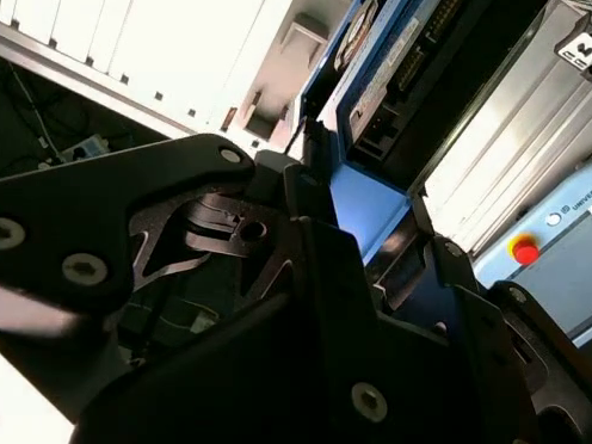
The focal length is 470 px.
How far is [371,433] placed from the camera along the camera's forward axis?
63 millimetres

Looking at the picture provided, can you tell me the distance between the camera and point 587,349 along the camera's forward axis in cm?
180.6

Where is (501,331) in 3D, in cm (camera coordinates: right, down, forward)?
(4.1, 2.2, 9.3)

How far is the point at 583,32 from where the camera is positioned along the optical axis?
0.342m

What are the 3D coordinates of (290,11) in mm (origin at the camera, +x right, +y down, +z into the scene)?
(-5, -214, 470)

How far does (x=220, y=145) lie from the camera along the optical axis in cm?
10.9

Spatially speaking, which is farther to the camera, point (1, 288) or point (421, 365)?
point (421, 365)

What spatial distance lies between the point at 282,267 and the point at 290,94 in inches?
17.40

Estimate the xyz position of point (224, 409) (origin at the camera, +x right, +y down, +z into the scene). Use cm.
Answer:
(-0.9, 2.5, 6.3)

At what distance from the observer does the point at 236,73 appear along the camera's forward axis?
514 mm

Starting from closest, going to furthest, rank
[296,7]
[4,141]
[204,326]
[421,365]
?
[421,365], [296,7], [4,141], [204,326]

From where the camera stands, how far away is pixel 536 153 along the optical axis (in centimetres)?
53.9

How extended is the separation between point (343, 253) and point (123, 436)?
49mm

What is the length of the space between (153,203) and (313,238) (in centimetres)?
3.0

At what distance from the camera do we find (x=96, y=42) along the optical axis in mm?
505

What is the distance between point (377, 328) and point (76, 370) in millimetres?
45

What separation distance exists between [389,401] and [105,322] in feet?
0.135

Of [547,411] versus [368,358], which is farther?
[547,411]

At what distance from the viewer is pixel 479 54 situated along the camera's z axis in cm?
11.6

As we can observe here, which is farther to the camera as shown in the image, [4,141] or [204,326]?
[204,326]

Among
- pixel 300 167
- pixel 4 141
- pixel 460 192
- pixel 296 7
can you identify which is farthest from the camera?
pixel 4 141

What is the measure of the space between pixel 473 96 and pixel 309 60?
0.396m

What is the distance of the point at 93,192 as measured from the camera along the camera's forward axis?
0.080 m
